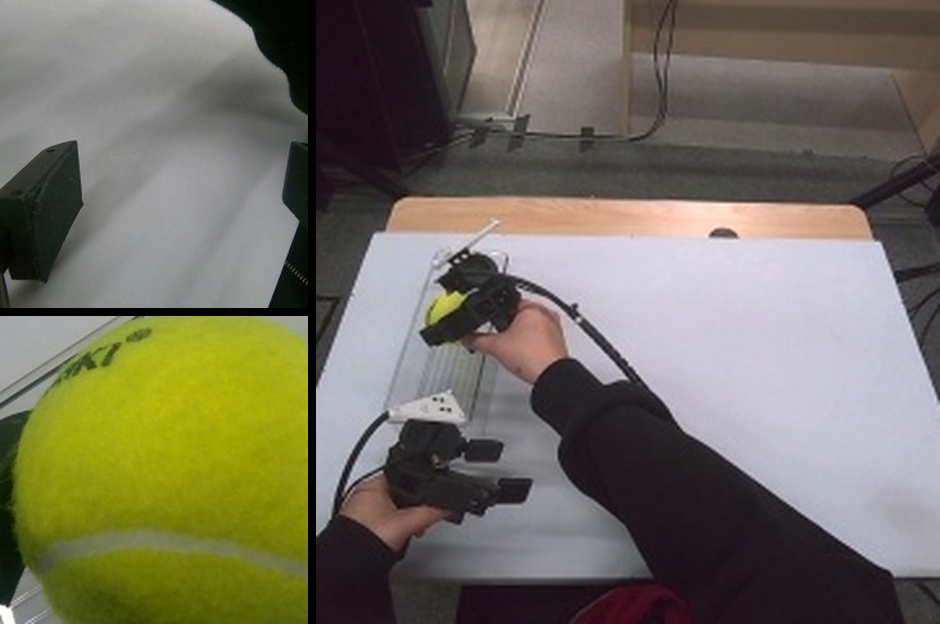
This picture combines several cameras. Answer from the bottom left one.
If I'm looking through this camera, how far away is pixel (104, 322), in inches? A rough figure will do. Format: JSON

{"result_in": 8}

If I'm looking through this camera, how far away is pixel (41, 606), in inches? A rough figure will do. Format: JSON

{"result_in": 7}

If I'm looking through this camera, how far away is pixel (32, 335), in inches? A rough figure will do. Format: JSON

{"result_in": 8}

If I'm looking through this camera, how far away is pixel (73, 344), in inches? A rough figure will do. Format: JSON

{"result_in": 8}

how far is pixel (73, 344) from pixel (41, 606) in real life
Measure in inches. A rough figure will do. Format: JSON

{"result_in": 5}

